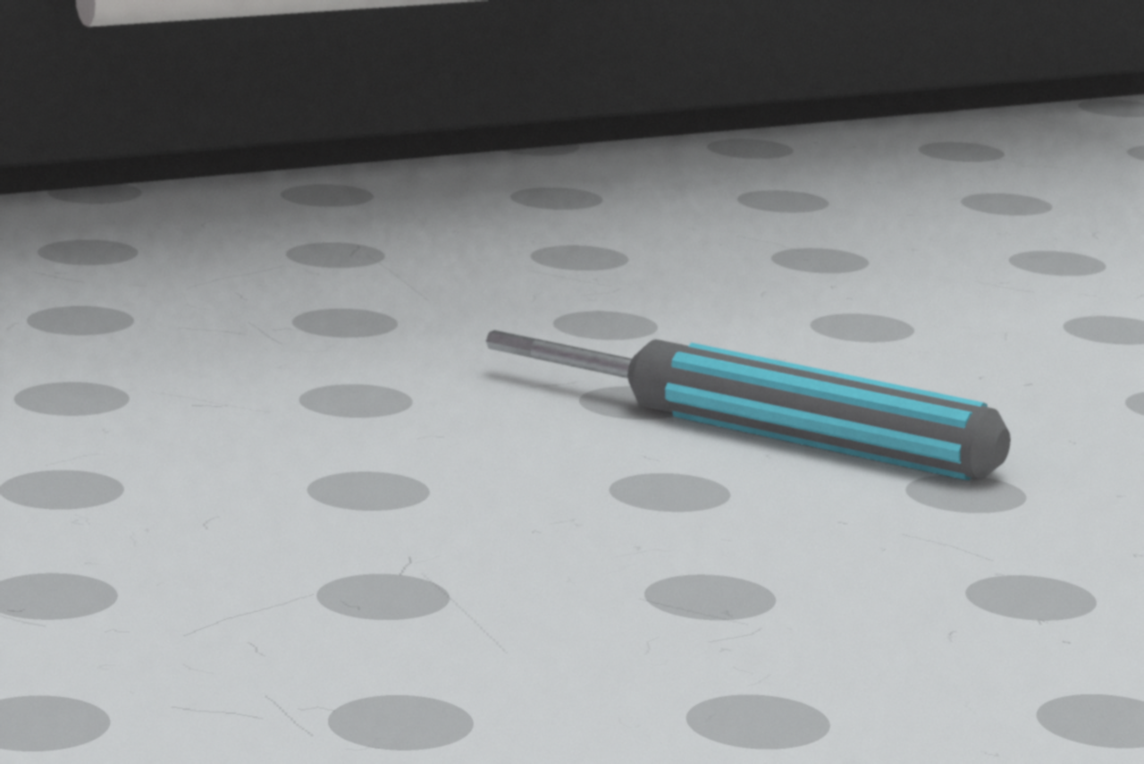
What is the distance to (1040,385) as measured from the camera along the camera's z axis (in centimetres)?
68.3

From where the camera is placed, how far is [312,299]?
0.72 metres

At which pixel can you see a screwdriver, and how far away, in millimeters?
(797, 403), 636 millimeters

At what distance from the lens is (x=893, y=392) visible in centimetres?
63.1

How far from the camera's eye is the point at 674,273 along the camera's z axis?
75.1cm

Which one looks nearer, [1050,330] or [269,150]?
[1050,330]

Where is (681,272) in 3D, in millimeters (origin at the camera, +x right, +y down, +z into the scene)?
(23, -23, 751)

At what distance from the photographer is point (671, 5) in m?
0.85

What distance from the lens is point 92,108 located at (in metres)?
0.78

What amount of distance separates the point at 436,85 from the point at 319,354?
0.500ft

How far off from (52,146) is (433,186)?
87 millimetres

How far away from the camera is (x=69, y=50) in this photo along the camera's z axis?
0.78 metres

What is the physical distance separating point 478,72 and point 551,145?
3.6 cm

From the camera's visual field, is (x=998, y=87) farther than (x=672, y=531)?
Yes

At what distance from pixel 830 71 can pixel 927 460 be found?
0.26 meters

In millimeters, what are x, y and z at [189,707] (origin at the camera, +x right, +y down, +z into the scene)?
(-54, 46, 515)

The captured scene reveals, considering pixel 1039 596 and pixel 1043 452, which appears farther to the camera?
pixel 1043 452

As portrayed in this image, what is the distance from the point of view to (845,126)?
0.89 meters
